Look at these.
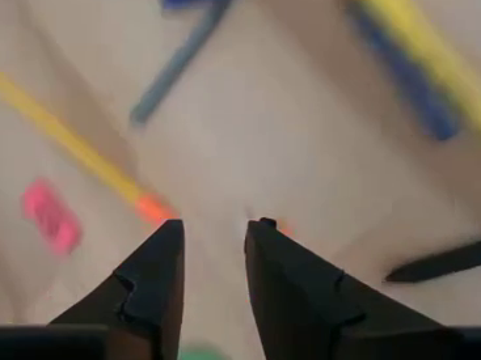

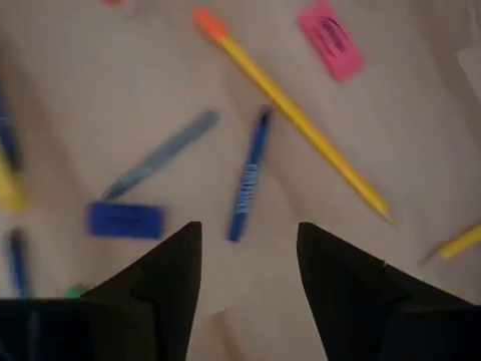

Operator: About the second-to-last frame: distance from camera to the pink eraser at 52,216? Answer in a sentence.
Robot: The estimated depth of the pink eraser at 52,216 from the camera is 26.1 centimetres.
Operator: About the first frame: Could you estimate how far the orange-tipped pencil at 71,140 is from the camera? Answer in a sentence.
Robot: The orange-tipped pencil at 71,140 appears at a camera distance of 25.9 centimetres.
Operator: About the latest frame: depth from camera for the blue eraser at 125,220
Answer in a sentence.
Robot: Measured from the camera, the blue eraser at 125,220 is 20.1 centimetres away.
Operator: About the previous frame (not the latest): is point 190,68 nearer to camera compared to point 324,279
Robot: No
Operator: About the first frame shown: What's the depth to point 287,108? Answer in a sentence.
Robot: The z-distance from the camera to point 287,108 is 23.0 centimetres.
